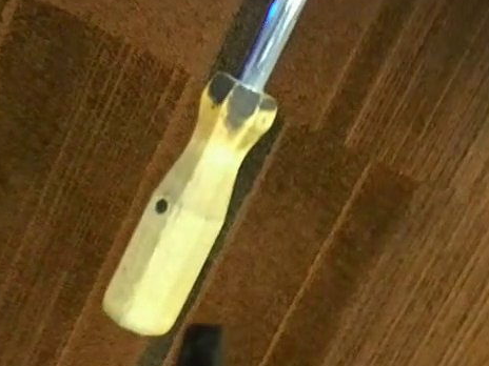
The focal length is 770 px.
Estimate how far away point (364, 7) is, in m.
1.19
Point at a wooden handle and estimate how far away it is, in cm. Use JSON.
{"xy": [176, 234], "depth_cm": 33.9}
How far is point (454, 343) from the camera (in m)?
1.55
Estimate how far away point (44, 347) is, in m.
1.27
